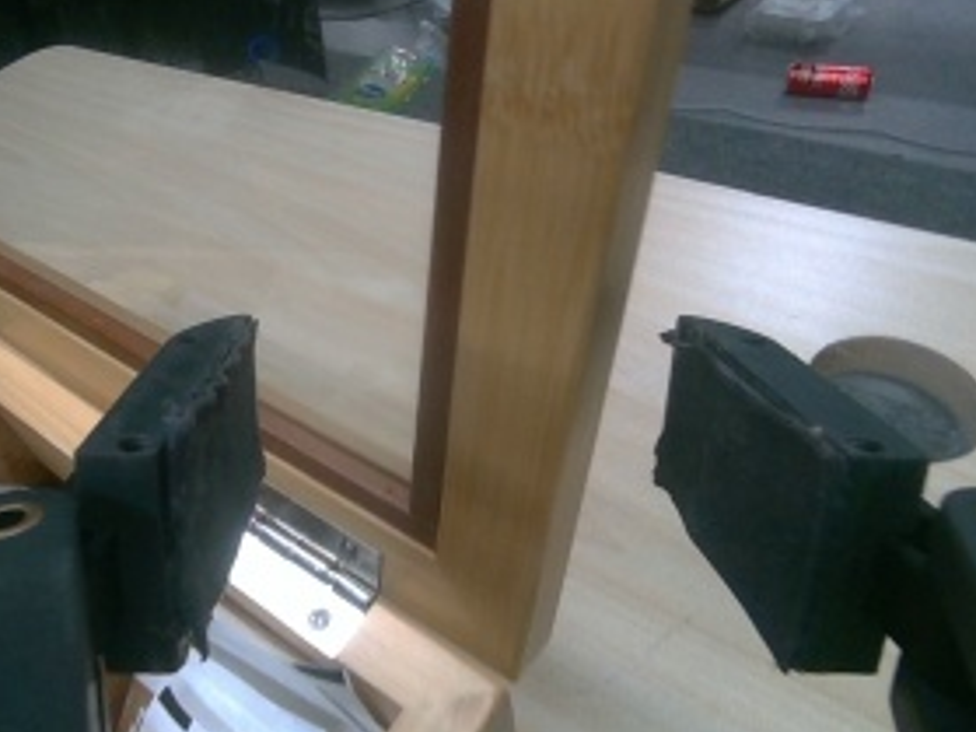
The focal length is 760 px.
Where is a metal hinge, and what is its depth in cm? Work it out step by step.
Pixel: (306, 569)
Opposite edges: (276, 617), (329, 526)
Apparent span = sqrt((329 - 276)**2 + (617 - 526)**2) = 105 px
True span ~ 1.8 cm
Depth = focal length * true span / apparent span = 760 * 1.8 / 105 = 13.0 cm
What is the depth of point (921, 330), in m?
0.250
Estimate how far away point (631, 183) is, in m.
0.085
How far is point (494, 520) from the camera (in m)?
0.112
